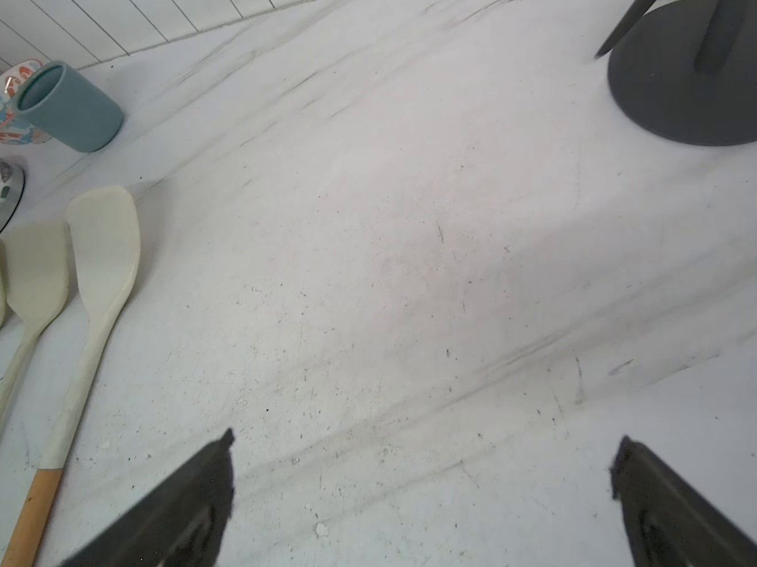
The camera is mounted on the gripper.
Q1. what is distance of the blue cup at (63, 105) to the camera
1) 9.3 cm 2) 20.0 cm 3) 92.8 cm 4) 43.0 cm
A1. 4)

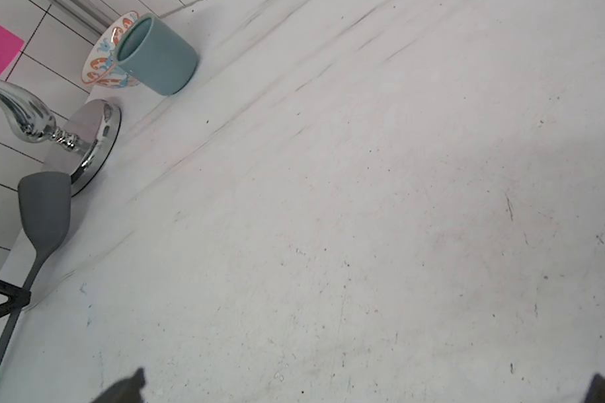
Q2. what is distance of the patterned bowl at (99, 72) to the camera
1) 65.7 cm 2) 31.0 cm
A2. 1)

